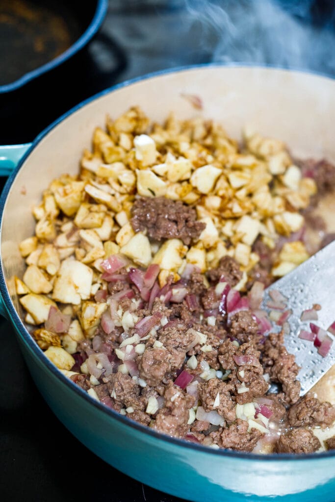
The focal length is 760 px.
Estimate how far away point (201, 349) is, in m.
0.489
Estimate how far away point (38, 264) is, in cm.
52.5
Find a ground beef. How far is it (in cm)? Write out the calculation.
Location: (166, 218)
Edge pixels: (131, 210), (203, 229)
Size in the image = √((203 − 131)² + (229 − 210)²) = 74 px
Actual size ≈ 5.2 cm
Distance from the camera = focal length × actual size ÷ size in the image = 760 × 5.2 ÷ 74 = 53.4 cm
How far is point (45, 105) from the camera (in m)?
0.667
